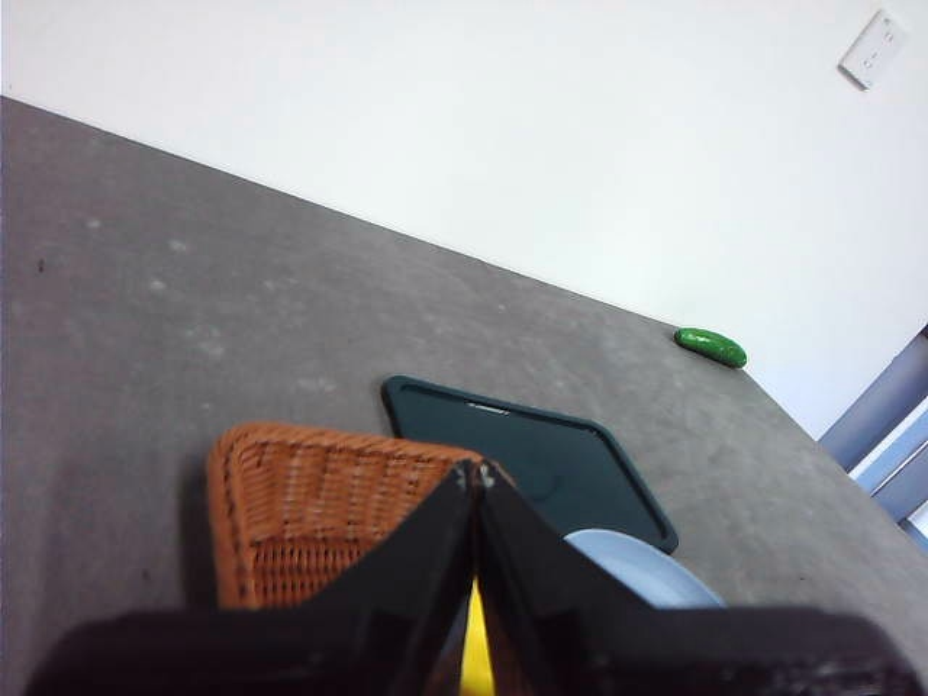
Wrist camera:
If the end effector travels 31 cm straight along where it's pointed, does it stop short of the basket at (313, 509)? Yes or no?
Answer:
no
